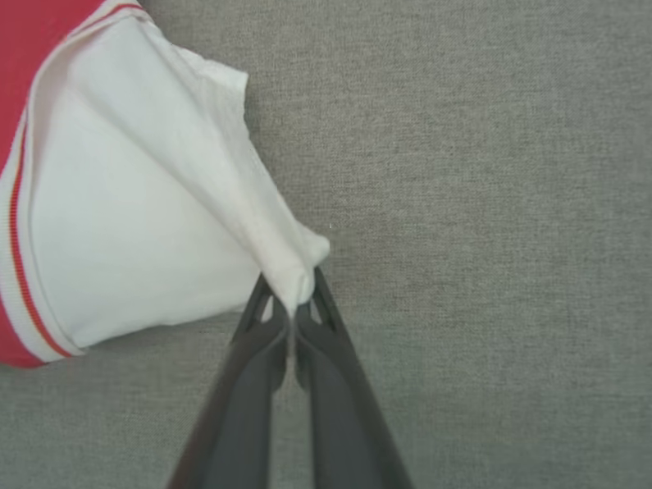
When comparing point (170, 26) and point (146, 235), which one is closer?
point (146, 235)

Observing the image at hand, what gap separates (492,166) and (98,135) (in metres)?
0.147

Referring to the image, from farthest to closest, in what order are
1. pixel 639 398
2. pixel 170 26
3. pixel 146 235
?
pixel 170 26
pixel 639 398
pixel 146 235

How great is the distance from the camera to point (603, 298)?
16.2cm

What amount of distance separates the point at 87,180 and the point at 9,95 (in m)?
0.077

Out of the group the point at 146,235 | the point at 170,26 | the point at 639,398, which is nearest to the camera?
the point at 146,235

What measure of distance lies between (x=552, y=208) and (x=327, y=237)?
8.7cm

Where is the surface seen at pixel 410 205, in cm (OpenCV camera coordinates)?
(3.4, -1.6, 16.7)

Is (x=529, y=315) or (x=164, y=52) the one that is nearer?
(x=164, y=52)

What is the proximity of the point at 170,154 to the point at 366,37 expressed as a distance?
4.35 inches

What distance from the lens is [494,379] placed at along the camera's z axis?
0.535ft

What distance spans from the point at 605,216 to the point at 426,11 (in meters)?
0.110

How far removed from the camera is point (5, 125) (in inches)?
5.81

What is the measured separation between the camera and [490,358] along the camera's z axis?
163 mm

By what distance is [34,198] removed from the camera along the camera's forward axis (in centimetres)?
12.4

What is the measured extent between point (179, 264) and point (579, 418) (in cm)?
15.7

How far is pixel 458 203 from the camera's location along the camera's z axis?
16.6 centimetres

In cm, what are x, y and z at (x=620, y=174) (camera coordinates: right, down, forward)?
(11.3, -2.7, 16.5)

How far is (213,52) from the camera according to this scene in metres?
0.178

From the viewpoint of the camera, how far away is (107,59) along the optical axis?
0.414 feet

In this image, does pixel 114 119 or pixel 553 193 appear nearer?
pixel 114 119

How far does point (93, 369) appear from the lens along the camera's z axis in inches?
6.78

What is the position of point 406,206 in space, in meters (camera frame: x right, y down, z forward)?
(0.032, -0.015, 0.167)
